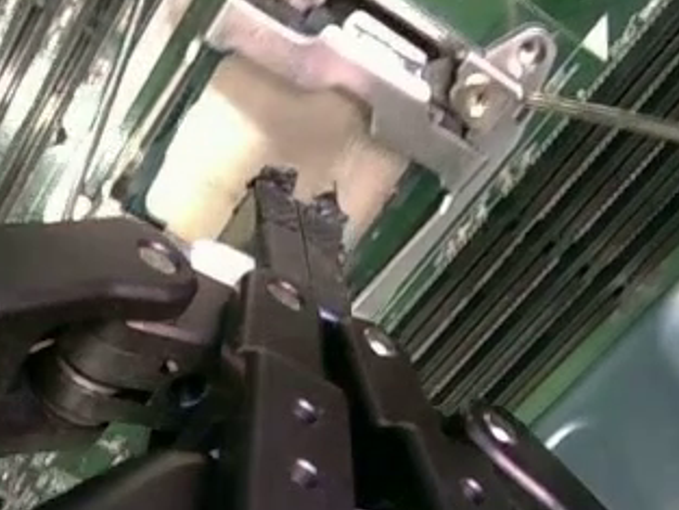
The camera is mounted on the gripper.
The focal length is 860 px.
camera-nearest of point (150, 380) and the cpu @ (246, 139): point (150, 380)
closer one (point (246, 391), point (146, 172)): point (246, 391)
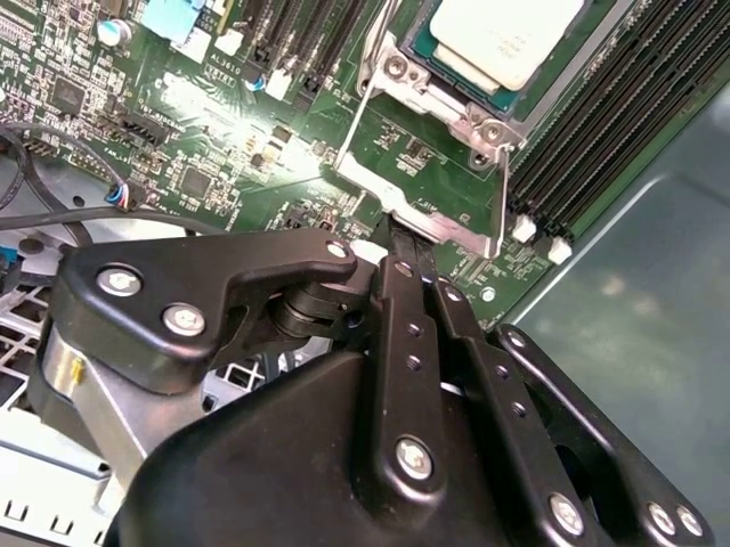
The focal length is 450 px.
camera-nearest of point (602, 30) and point (188, 135): point (602, 30)
closer one (point (553, 161), point (455, 31)): point (455, 31)
